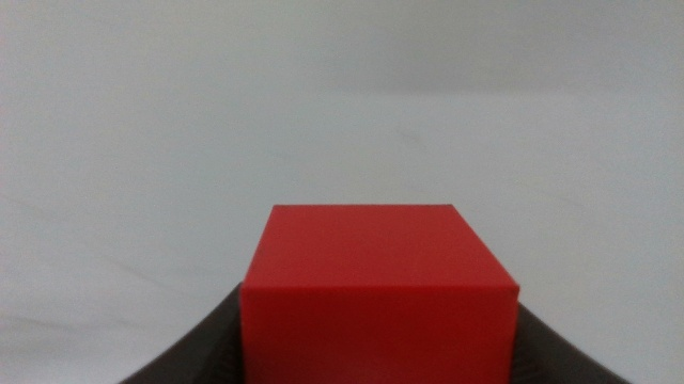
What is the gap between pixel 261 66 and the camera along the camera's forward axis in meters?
0.215

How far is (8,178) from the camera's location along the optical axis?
0.219 meters

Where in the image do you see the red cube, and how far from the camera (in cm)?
(376,288), 9.7 cm

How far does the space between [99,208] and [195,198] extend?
4.5cm

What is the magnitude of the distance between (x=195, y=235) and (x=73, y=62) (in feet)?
0.300

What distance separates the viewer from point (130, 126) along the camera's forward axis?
21.6 cm

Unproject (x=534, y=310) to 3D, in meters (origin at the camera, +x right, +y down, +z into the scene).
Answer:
(0.095, 0.059, 0.239)

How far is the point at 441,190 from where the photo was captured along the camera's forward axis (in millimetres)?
227

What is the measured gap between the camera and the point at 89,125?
215mm

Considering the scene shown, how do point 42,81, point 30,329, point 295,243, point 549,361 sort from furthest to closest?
point 30,329 > point 42,81 > point 295,243 > point 549,361

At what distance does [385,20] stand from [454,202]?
0.289 ft

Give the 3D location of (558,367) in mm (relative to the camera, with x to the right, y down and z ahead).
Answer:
(36, 29, 80)

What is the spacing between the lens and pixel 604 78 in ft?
0.705

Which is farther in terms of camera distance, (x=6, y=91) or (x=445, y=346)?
(x=6, y=91)

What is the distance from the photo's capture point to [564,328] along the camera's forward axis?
0.240m

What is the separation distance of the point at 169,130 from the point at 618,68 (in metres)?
0.201

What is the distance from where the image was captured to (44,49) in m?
0.206

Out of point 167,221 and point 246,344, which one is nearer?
point 246,344
